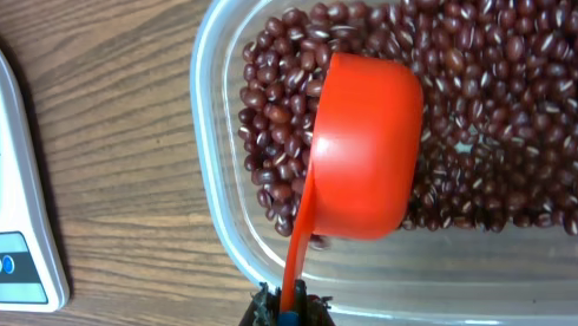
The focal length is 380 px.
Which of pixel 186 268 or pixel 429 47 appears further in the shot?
pixel 186 268

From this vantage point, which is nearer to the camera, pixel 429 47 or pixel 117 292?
pixel 429 47

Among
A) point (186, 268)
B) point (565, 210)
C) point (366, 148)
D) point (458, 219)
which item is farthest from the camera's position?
point (186, 268)

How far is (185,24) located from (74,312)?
220 millimetres

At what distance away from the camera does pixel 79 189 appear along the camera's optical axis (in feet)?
0.85

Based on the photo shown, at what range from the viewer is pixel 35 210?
0.844 ft

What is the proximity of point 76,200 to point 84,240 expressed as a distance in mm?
28

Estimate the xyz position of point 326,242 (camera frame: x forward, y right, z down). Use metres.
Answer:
(0.197, 0.019, 0.041)

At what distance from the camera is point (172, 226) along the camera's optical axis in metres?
0.23

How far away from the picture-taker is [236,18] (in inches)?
4.86

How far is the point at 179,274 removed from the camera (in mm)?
237

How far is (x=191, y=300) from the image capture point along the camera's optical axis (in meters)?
0.24

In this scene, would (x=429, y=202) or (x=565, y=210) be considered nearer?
(x=565, y=210)

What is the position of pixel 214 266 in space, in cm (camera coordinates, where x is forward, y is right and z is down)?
(22.6, -4.4, 6.1)

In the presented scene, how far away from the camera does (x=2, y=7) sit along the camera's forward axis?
268 millimetres

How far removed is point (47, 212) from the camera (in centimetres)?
27.6

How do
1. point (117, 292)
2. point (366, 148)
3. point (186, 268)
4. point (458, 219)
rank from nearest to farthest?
point (366, 148)
point (458, 219)
point (186, 268)
point (117, 292)

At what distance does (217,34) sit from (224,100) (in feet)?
0.07

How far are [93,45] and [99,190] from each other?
0.09 meters

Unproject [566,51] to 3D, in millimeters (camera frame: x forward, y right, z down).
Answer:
(124, 92, -37)

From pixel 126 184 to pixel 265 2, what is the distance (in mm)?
166

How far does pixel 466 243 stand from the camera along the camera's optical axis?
0.17 m

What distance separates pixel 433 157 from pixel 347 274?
8.0 cm
